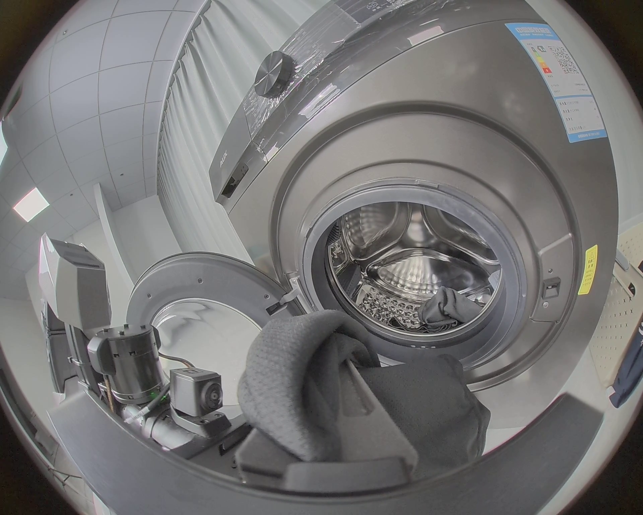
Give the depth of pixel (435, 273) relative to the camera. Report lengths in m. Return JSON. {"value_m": 0.473}
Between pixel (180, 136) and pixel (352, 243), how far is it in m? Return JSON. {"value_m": 2.204}
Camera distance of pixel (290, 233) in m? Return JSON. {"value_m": 0.288}
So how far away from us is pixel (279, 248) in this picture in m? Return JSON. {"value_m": 0.326}
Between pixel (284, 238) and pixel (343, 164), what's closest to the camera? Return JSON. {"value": "pixel (343, 164)"}
